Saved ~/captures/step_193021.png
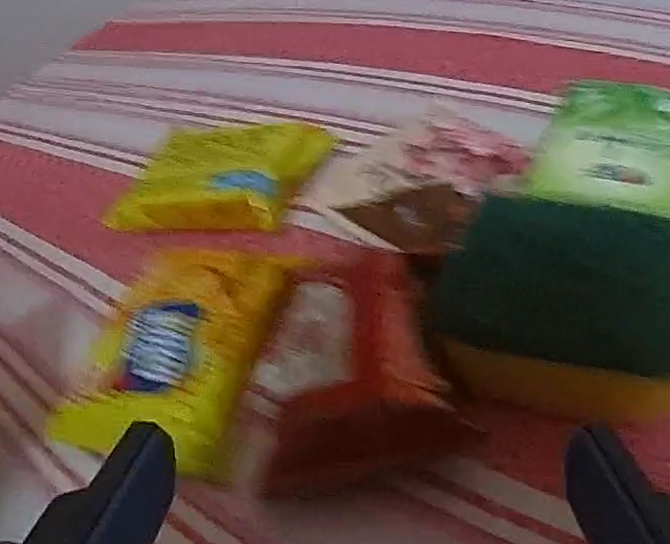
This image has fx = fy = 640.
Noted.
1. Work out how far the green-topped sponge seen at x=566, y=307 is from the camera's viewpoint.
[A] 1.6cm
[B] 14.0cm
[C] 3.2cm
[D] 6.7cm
B
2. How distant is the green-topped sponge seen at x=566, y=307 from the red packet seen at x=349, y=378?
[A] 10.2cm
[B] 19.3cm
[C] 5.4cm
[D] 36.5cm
C
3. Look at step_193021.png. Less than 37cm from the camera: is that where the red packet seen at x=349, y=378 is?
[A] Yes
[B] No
A
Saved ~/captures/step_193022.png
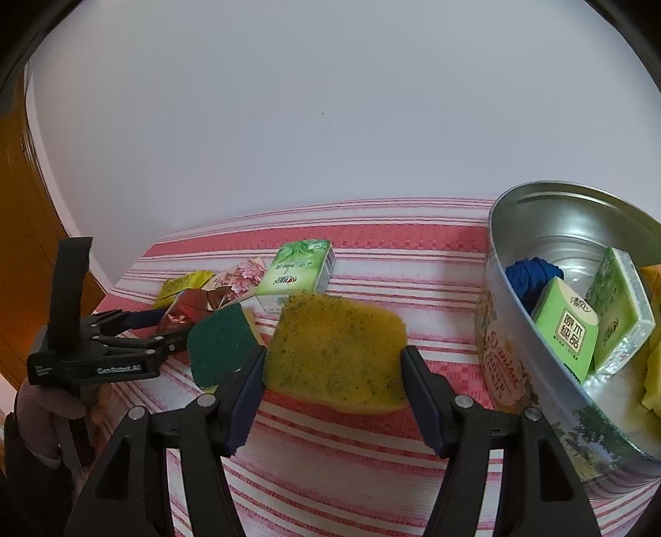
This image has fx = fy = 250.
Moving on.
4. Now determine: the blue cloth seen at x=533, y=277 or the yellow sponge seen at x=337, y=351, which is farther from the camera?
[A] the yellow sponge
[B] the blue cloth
B
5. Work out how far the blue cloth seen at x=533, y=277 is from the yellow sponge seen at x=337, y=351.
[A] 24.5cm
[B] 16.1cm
B
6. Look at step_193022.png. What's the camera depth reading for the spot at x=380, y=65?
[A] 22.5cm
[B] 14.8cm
A
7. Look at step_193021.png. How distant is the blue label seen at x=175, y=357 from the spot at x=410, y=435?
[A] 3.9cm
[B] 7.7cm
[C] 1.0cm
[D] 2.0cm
B
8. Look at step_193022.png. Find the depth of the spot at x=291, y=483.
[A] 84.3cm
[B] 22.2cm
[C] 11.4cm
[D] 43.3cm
C
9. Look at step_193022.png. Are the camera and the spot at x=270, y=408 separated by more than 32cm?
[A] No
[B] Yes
A
